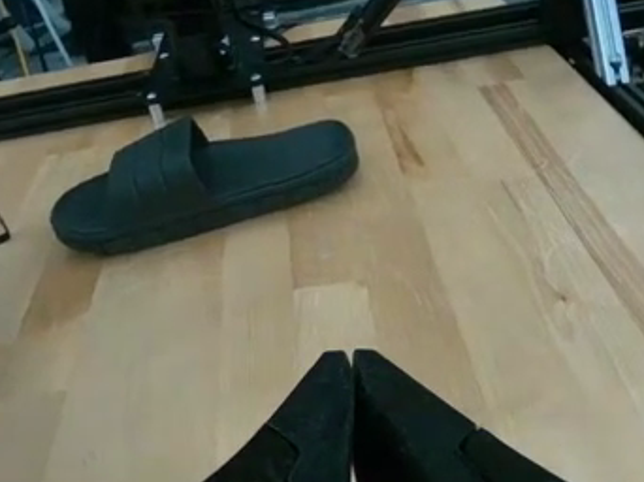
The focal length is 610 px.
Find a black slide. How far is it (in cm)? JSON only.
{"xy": [187, 185], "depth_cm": 43.2}
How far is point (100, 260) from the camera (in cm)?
45.8
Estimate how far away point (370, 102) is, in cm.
58.2
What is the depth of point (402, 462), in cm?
6.9
